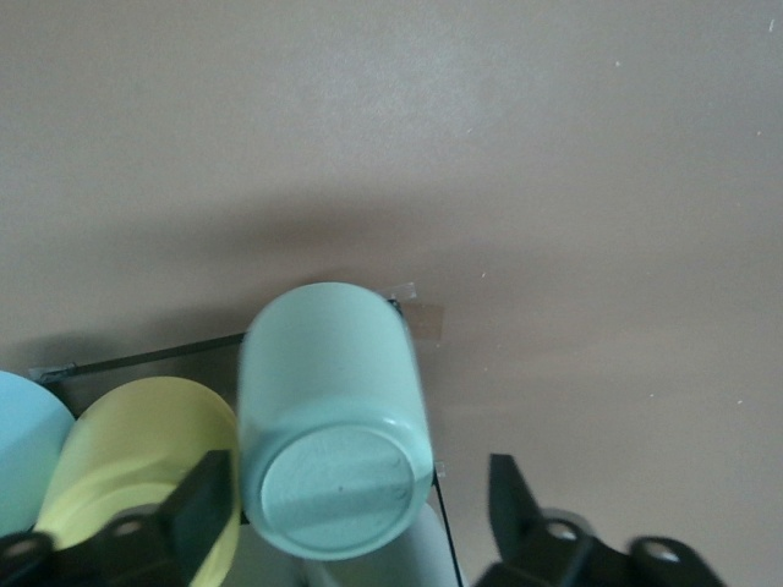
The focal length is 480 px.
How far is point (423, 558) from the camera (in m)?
0.207
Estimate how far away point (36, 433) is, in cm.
18.3
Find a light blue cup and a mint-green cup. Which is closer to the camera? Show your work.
Light blue cup: pixel (27, 446), depth ≈ 17.9 cm
Mint-green cup: pixel (333, 422), depth ≈ 14.0 cm
Comparison: 14.0 < 17.9
Answer: mint-green cup
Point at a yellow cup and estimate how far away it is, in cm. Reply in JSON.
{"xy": [141, 459], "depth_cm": 15.2}
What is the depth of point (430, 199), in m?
0.273
